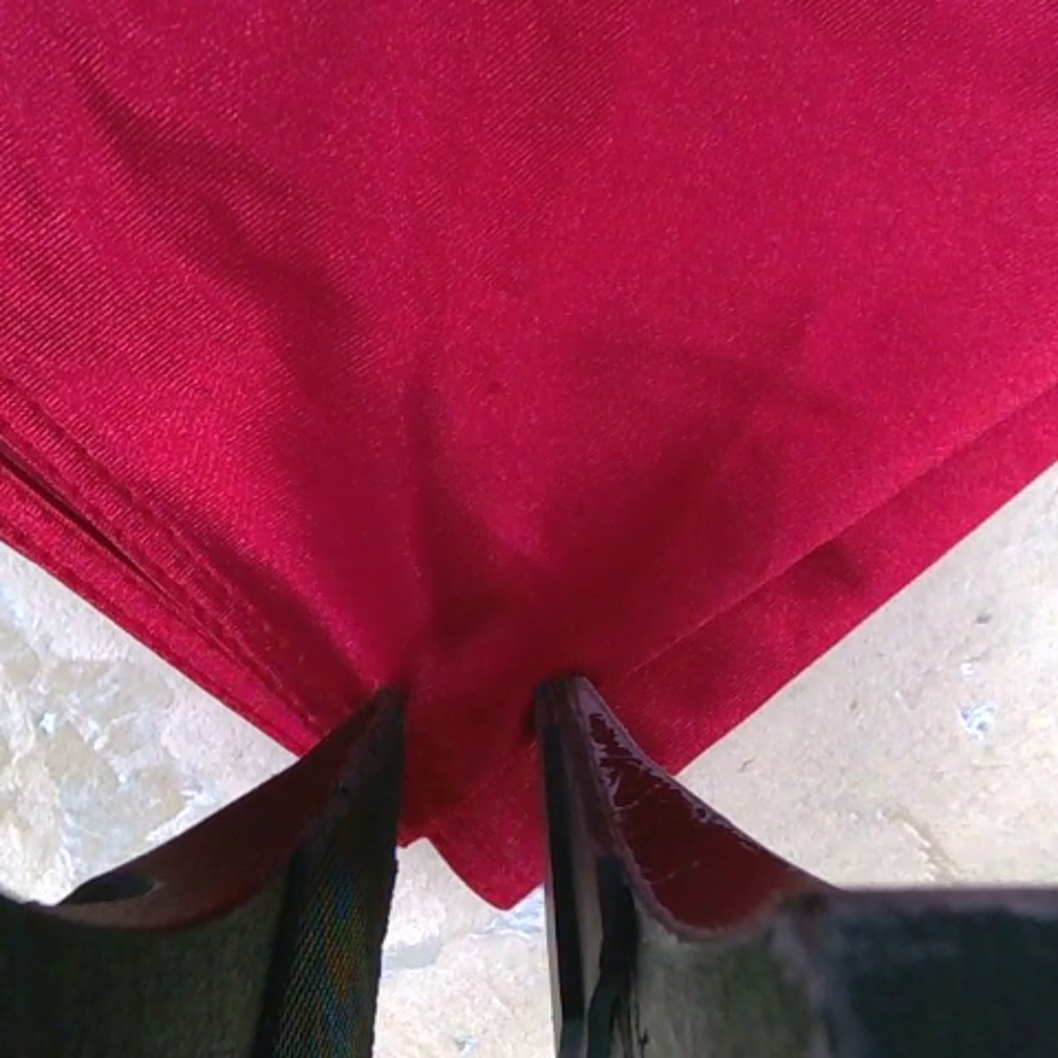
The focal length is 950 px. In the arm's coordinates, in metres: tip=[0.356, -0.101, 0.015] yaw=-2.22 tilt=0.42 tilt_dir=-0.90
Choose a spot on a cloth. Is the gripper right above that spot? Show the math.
Cloth: pixel (483, 342)
Where the gripper would land: (485, 698)
Error right in the picture ≈ 0.000 m
Error up in the picture ≈ 0.056 m
Picture right, in the arm's axes = (cos(yaw), sin(yaw)) = (cos(-2.22), sin(-2.22)) = (-0.605, -0.797)
Picture up, in the arm's axes = (-sin(yaw), cos(yaw)) = (0.797, -0.605)
Move = error right × picture right + error up × picture up = 0.000 × (-0.605, -0.797) + 0.056 × (0.797, -0.605) = (0.045, -0.034) m
Goal = tip + move = (0.356, -0.101) + (0.045, -0.034) = (0.401, -0.135) m
Distance to move = √(0.045² + (-0.034)²) = 0.056 m
Lined up (within 0.02 m)? 0.056 ≥ 0.02, so no
